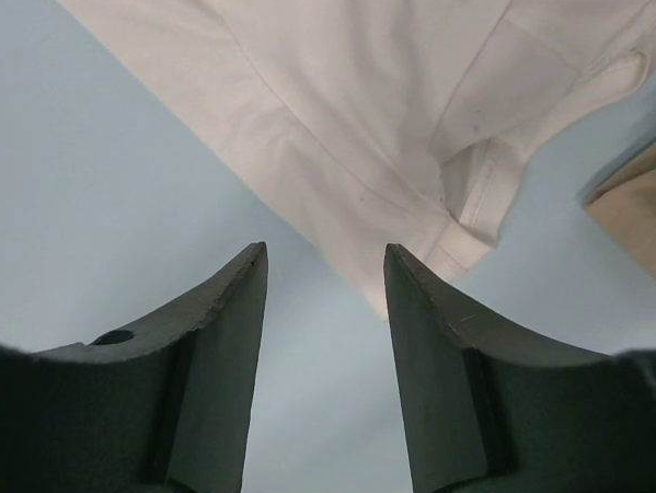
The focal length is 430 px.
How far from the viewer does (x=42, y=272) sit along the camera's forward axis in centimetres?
32.4

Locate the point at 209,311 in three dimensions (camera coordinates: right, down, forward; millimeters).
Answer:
(-23, 13, 84)

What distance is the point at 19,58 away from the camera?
0.292 meters

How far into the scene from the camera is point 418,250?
287 millimetres

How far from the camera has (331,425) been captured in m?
0.325

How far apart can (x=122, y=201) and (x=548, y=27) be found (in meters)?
0.301

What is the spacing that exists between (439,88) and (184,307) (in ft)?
0.767

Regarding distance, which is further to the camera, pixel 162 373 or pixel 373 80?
pixel 373 80

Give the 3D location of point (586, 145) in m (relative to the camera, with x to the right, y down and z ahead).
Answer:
(0.162, -0.063, 0.266)

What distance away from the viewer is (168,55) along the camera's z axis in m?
0.281

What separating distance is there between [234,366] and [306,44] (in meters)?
0.233

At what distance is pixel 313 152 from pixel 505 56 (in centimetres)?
13.2

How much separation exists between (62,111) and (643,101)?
38.0cm

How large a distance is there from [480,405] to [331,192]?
23.6 centimetres

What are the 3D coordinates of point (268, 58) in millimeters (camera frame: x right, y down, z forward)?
(-38, -121, 275)

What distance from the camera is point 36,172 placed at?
0.308 metres

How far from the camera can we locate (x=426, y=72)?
0.267 metres

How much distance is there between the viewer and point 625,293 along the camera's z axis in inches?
11.10

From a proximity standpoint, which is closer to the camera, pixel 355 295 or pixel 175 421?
pixel 175 421

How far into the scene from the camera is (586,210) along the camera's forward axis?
26.2 centimetres

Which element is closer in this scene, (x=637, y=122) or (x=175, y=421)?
(x=175, y=421)
